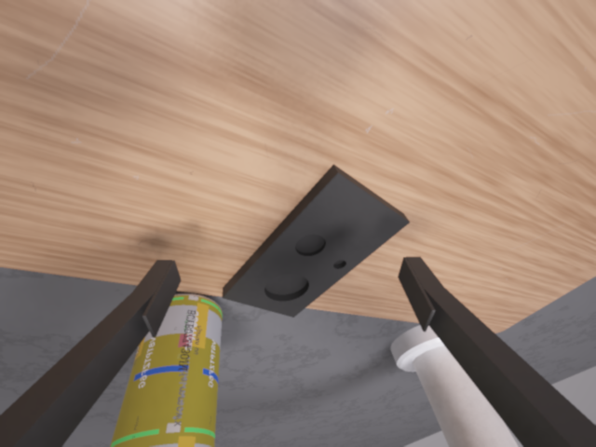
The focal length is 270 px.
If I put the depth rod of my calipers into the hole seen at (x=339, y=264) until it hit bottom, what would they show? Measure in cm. 0.5
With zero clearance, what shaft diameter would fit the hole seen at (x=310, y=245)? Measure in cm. 2.0
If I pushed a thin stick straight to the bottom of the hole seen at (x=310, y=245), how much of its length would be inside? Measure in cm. 0.3
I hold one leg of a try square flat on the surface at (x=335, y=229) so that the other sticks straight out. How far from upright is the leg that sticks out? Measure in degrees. 0
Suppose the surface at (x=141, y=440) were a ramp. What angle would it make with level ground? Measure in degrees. 90
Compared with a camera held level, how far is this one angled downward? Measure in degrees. 48
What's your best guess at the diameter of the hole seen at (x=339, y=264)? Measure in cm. 0.9
